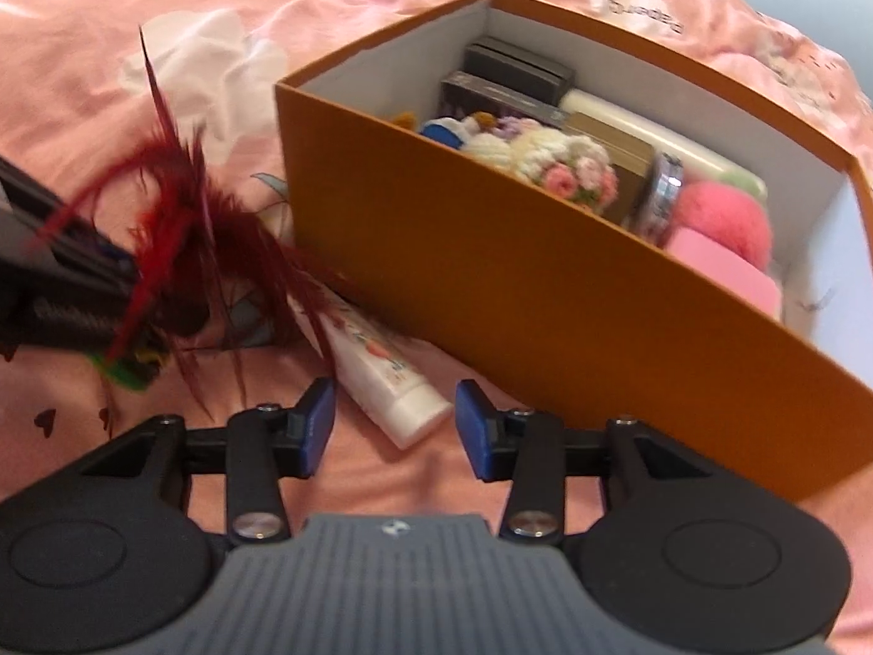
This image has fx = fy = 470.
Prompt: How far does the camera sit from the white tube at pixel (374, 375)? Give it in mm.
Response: Approximately 190 millimetres.

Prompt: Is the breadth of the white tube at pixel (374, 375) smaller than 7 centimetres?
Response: Yes.

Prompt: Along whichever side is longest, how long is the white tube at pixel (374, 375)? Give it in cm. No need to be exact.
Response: Approximately 7 centimetres.

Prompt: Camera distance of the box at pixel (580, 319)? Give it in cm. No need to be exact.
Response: Approximately 16 centimetres.

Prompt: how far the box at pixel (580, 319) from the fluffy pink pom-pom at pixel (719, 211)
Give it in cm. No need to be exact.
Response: Approximately 14 centimetres.

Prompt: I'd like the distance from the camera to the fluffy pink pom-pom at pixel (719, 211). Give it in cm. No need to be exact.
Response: Approximately 21 centimetres.

